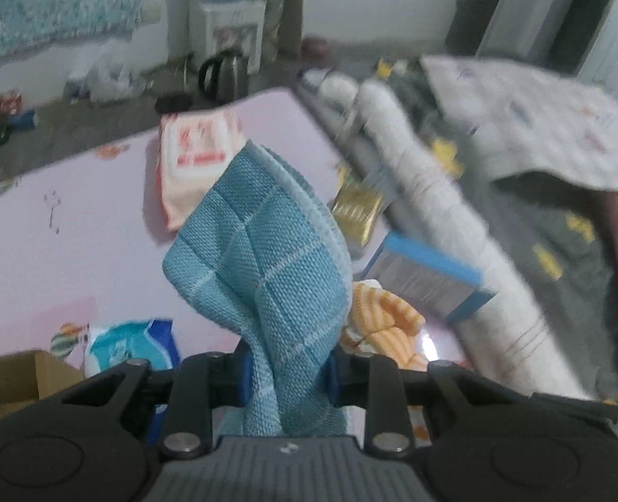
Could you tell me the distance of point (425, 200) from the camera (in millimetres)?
400

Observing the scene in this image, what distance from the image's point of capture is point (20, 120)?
1079mm

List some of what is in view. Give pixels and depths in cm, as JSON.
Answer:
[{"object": "wipes pack", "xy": [194, 156], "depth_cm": 39.1}, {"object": "pink mat", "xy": [47, 236], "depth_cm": 36.1}, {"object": "rolled white blanket", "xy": [436, 198], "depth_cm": 39.8}]

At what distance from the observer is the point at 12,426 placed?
48mm

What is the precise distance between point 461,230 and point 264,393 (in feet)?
1.108

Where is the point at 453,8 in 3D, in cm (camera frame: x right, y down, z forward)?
(96.2, -157.4, 177.1)

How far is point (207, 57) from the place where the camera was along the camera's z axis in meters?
1.263

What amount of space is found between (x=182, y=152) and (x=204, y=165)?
3.7 cm

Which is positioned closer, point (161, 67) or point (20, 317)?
point (20, 317)

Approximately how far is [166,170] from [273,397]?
337 millimetres

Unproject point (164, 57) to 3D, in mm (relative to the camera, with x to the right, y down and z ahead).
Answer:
(-660, -913, 1385)

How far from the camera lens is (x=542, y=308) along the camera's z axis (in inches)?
14.13

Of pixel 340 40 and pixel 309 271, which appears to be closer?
pixel 309 271

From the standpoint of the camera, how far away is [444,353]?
13.87 inches

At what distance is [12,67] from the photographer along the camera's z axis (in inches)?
37.81

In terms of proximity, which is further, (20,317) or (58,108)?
(58,108)

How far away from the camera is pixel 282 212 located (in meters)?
0.110

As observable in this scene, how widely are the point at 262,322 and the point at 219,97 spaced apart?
52.55 inches
